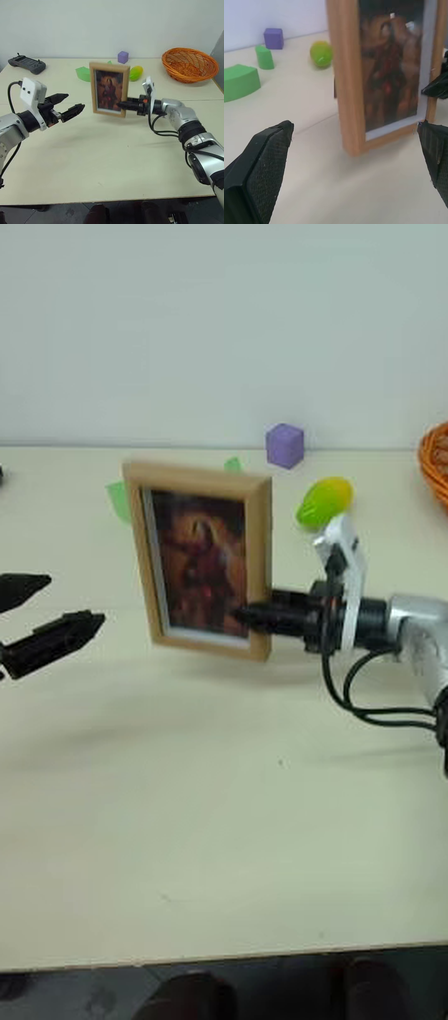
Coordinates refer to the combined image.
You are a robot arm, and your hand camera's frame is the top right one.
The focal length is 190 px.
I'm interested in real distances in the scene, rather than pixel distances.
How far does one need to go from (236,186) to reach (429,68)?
0.215 metres

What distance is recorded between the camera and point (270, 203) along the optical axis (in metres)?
0.073

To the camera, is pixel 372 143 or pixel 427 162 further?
pixel 372 143

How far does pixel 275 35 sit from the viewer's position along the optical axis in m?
0.615

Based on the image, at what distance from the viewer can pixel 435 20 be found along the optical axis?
189mm

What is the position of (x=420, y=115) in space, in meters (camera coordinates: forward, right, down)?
(0.223, 0.103, 0.005)

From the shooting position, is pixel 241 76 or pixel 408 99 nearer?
pixel 408 99

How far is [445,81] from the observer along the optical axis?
0.202m

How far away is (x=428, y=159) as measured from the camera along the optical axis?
0.089m

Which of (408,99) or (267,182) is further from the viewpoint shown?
(408,99)

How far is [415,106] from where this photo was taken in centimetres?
21.5

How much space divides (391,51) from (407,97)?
5.6 cm

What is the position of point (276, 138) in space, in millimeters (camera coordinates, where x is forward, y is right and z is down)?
(81, -26, 12)

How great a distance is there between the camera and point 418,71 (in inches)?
7.91

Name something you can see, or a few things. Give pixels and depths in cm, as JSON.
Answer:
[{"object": "small green cylinder", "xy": [264, 56], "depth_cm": 49.5}]

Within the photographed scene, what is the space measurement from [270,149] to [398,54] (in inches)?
6.29

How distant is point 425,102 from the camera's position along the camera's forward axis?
0.220 meters

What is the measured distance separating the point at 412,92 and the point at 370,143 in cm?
7.5
